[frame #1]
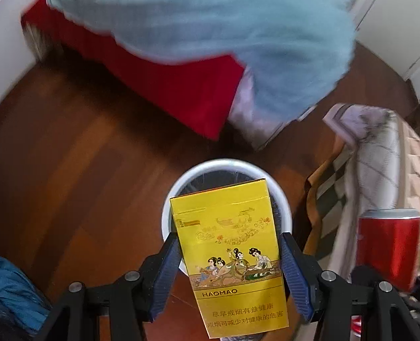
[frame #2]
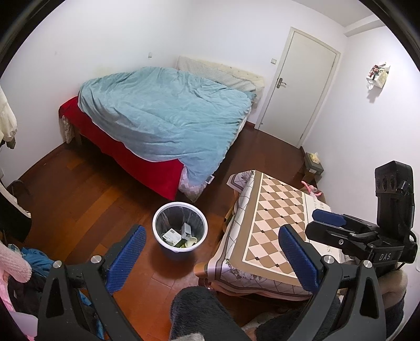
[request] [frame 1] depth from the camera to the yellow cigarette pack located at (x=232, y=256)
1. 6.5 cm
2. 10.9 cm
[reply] 2
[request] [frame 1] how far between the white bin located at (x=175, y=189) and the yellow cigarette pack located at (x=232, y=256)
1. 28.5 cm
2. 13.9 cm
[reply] 1
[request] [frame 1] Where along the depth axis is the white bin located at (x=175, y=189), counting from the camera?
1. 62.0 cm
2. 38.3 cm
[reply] 2
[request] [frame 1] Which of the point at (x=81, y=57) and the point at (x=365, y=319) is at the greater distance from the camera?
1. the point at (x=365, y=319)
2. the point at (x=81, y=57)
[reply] 2
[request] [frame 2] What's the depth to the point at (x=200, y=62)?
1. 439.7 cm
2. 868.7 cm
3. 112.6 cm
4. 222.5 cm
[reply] 4
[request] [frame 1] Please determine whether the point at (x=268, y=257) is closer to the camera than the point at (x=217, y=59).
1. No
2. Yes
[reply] 2
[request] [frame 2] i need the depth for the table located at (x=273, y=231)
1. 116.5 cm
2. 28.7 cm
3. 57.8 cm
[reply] 3
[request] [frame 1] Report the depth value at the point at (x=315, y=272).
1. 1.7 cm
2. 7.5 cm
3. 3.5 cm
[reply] 2
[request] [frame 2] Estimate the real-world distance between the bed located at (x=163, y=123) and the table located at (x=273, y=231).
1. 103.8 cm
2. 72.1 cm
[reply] 2
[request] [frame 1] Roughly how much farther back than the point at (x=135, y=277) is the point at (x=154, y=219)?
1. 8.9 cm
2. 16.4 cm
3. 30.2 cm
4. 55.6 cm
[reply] 4
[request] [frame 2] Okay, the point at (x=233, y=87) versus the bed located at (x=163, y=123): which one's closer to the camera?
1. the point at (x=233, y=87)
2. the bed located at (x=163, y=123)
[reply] 2
